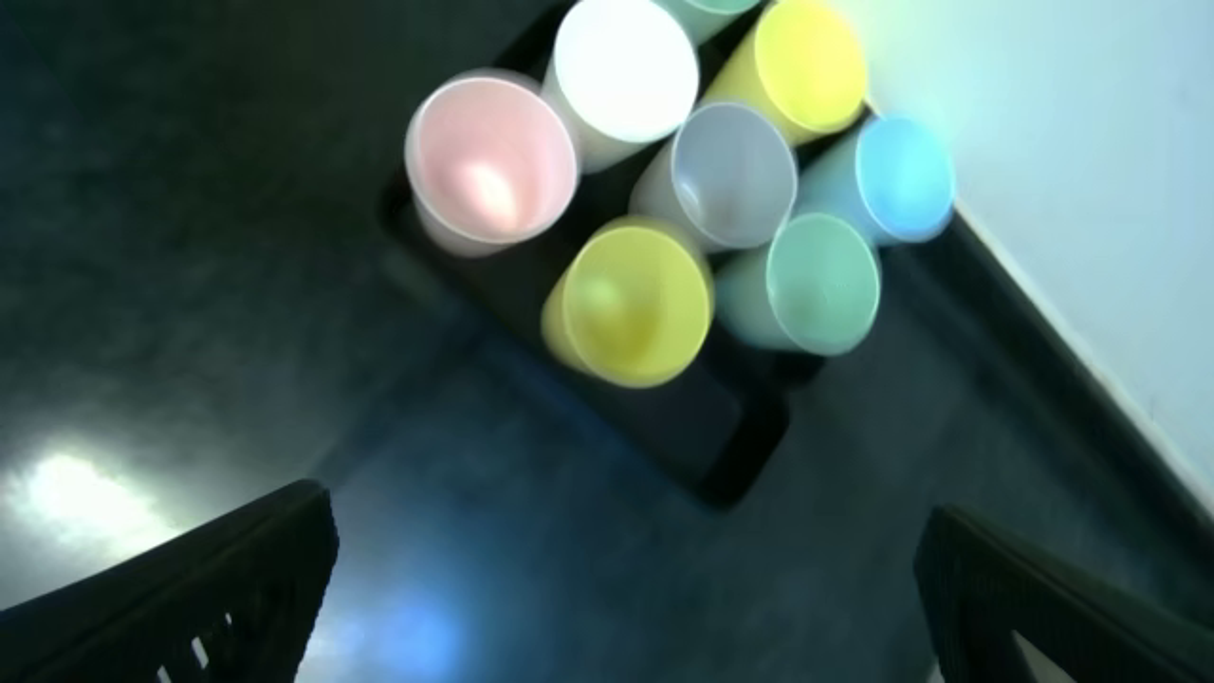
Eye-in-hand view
the yellow cup @ (626,323) physical width	0.076 m
the yellow cup @ (626,323) → the black tray @ (710,418) length	0.122 m
the pink cup @ (490,158) distance from lens	0.300 m
